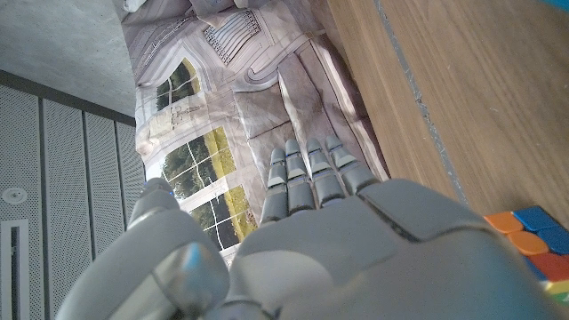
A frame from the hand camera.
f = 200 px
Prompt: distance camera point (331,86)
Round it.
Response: 62 cm.

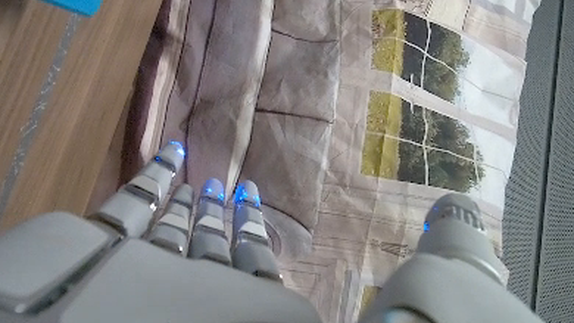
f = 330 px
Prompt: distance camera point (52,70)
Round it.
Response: 27 cm.

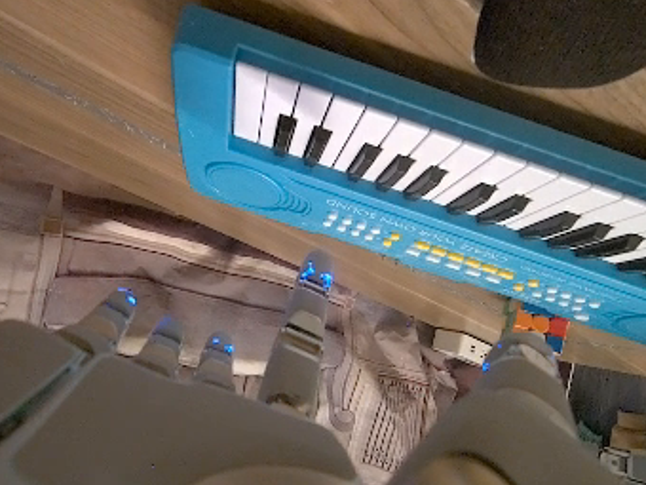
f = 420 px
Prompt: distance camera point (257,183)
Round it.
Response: 29 cm.

